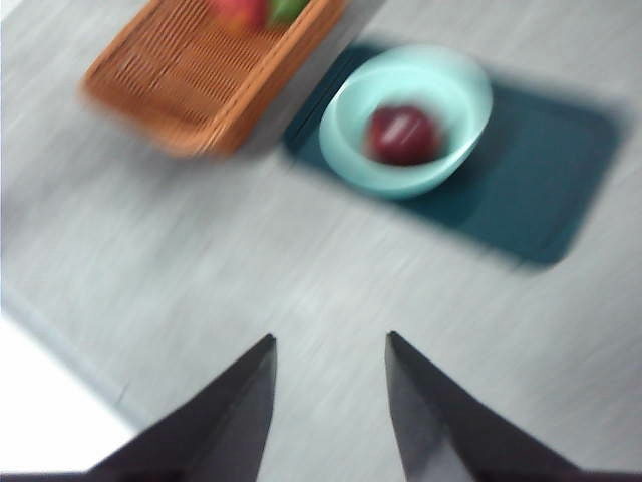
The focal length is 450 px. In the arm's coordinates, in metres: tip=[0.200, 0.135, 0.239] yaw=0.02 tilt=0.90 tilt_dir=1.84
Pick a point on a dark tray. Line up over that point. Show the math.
Dark tray: pixel (518, 196)
Going straight down, the gripper lands at: (421, 430)
Gap right in the picture ≈ 0.091 m
Gap up in the picture ≈ 0.167 m
Picture right, in the arm's axes = (cos(yaw), sin(yaw)) = (cos(0.02), sin(0.02)) = (1.000, 0.020)
Picture up, in the arm's axes = (-sin(yaw), cos(yaw)) = (-0.020, 1.000)
Move = gap right × picture right + gap up × picture up = 0.091 × (1.000, 0.020) + 0.167 × (-0.020, 1.000) = (0.088, 0.169) m
Goal = tip + move = (0.200, 0.135) + (0.088, 0.169) = (0.288, 0.304) m
Length of the move = √(0.088² + 0.169²) = 0.191 m
Lined up before moving (within 0.02 m)? 0.191 ≥ 0.02, so no
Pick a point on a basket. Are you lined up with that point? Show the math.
Basket: pixel (195, 82)
Going straight down, the gripper lands at: (421, 430)
Gap right in the picture ≈ -0.210 m
Gap up in the picture ≈ 0.352 m
Picture right, in the arm's axes = (cos(yaw), sin(yaw)) = (cos(0.02), sin(0.02)) = (1.000, 0.020)
Picture up, in the arm's axes = (-sin(yaw), cos(yaw)) = (-0.020, 1.000)
Move = gap right × picture right + gap up × picture up = -0.210 × (1.000, 0.020) + 0.352 × (-0.020, 1.000) = (-0.217, 0.348) m
Goal = tip + move = (0.200, 0.135) + (-0.217, 0.348) = (-0.017, 0.483) m
Length of the move = √((-0.217)² + 0.348²) = 0.410 m
Lined up (within 0.02 m)? 0.410 ≥ 0.02, so no
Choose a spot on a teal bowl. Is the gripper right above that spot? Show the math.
Teal bowl: pixel (435, 79)
Going straight down, the gripper lands at: (421, 430)
Gap right in the picture ≈ 0.041 m
Gap up in the picture ≈ 0.259 m
Picture right, in the arm's axes = (cos(yaw), sin(yaw)) = (cos(0.02), sin(0.02)) = (1.000, 0.020)
Picture up, in the arm's axes = (-sin(yaw), cos(yaw)) = (-0.020, 1.000)
Move = gap right × picture right + gap up × picture up = 0.041 × (1.000, 0.020) + 0.259 × (-0.020, 1.000) = (0.036, 0.260) m
Goal = tip + move = (0.200, 0.135) + (0.036, 0.260) = (0.236, 0.395) m
Length of the move = √(0.036² + 0.260²) = 0.262 m
Lined up (within 0.02 m)? 0.262 ≥ 0.02, so no
